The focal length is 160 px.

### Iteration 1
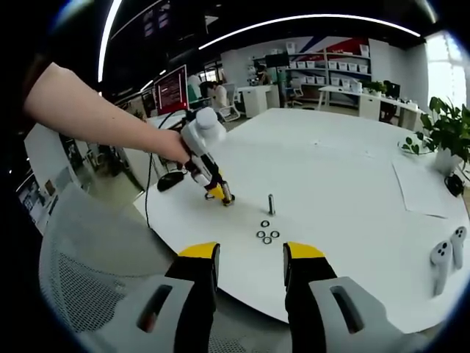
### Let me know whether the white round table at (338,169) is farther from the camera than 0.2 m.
yes


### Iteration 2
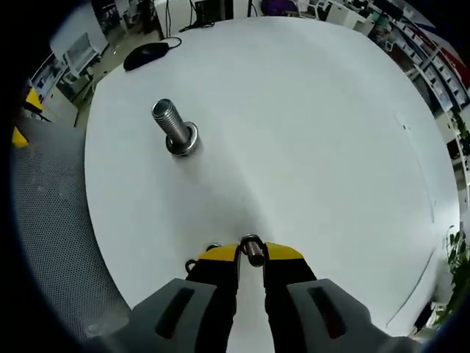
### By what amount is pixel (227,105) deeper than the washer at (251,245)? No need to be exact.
about 0.06 m


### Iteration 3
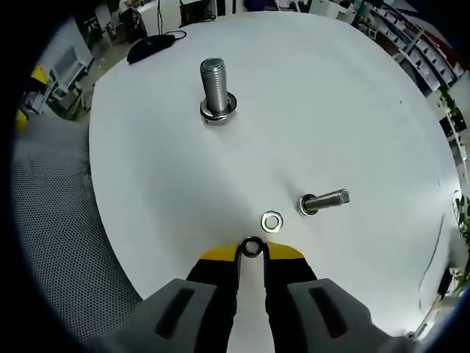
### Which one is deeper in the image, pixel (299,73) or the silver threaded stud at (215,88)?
pixel (299,73)

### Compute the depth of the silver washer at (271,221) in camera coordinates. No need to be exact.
about 0.13 m

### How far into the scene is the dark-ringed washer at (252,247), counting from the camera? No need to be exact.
about 0.12 m

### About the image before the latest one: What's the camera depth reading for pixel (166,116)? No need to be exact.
about 0.10 m

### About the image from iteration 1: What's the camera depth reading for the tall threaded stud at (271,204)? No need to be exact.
about 0.32 m

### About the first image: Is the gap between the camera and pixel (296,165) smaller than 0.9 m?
yes

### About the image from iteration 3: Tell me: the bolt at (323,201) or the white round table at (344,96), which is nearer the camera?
the bolt

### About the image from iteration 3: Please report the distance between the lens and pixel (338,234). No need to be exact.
about 0.12 m

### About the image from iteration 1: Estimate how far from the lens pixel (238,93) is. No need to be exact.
about 3.39 m

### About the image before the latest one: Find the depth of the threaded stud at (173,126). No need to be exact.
about 0.11 m

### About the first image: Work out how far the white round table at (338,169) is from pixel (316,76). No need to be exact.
about 5.03 m

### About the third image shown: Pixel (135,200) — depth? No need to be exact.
about 0.13 m

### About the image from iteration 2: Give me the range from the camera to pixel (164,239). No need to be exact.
about 0.13 m

